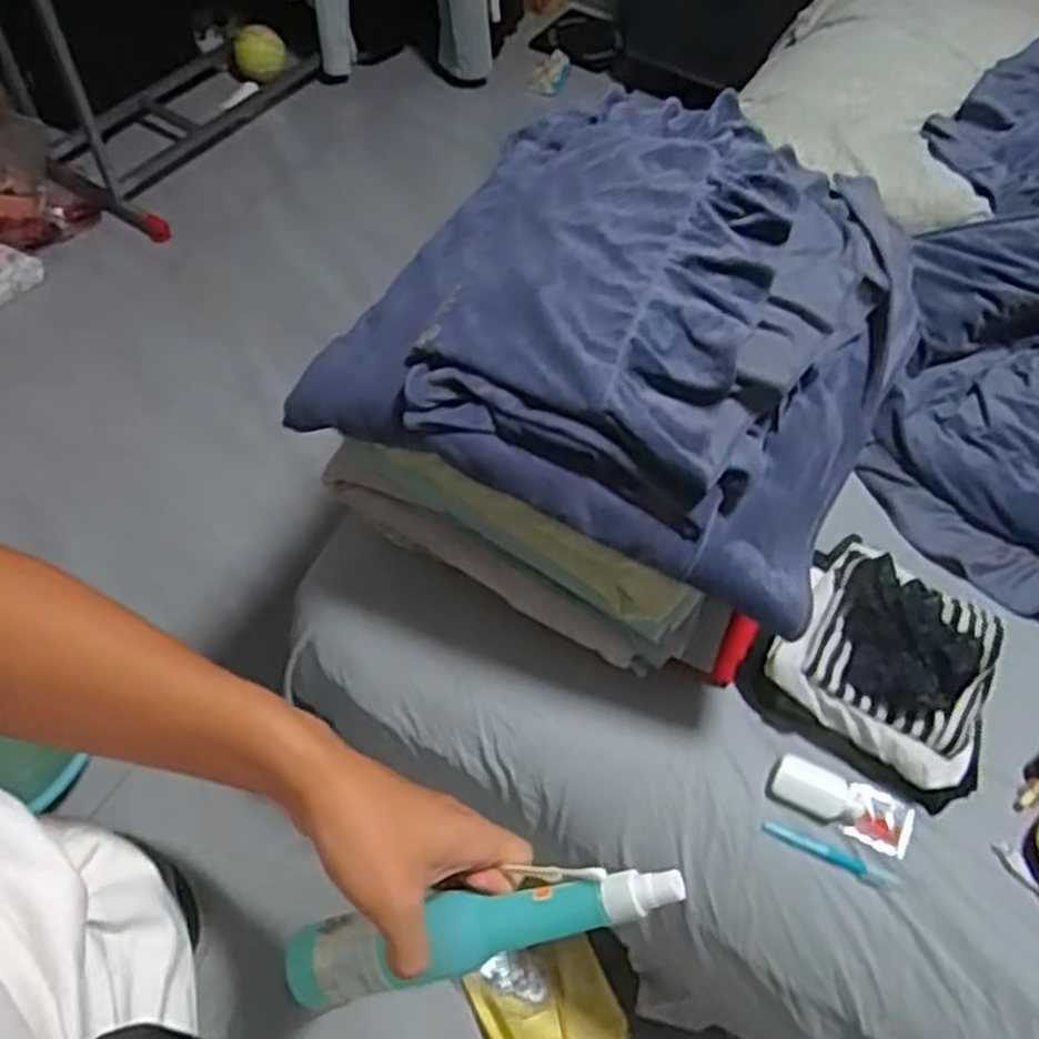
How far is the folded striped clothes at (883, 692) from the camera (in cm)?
96.6
